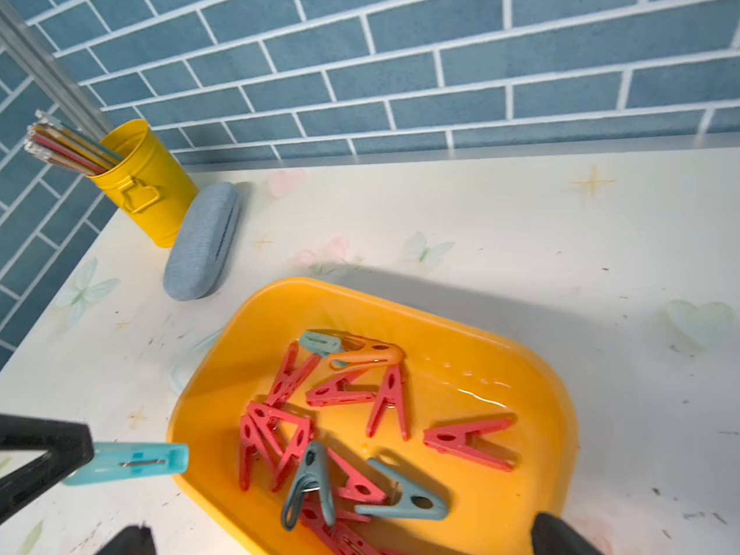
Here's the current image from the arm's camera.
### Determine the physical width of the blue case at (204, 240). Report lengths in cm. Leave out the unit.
6.2

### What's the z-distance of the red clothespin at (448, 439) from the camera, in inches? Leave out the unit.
10.7

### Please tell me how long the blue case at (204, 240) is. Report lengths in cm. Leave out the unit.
15.3

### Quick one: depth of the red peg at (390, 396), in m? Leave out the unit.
0.298

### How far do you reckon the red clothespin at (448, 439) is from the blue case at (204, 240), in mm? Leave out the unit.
323

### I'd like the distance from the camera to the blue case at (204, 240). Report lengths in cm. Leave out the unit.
44.3

